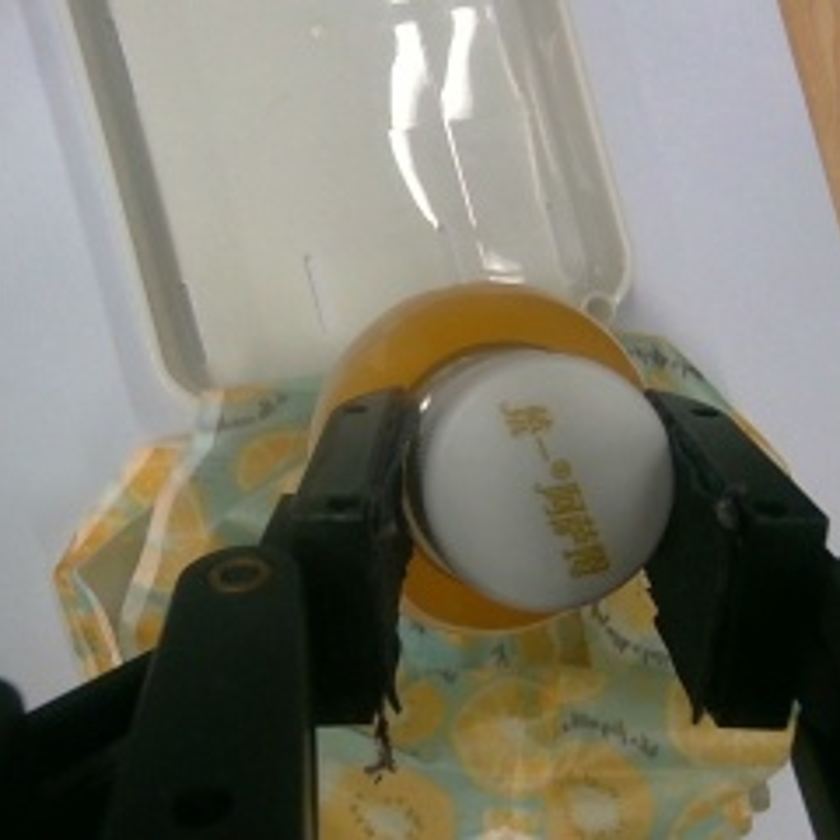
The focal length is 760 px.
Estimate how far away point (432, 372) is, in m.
0.118
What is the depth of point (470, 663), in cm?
33.4
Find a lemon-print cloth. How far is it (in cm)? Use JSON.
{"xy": [554, 747], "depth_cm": 28.4}
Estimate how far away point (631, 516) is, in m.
0.091
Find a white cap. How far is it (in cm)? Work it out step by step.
Position in the image: (544, 474)
Endpoints: (411, 481), (670, 481)
Size in the image = 670 - 411 = 259 px
Actual size ~ 3.1 cm
Depth = focal length * actual size / size in the image = 760 * 3.1 / 259 = 9.1 cm
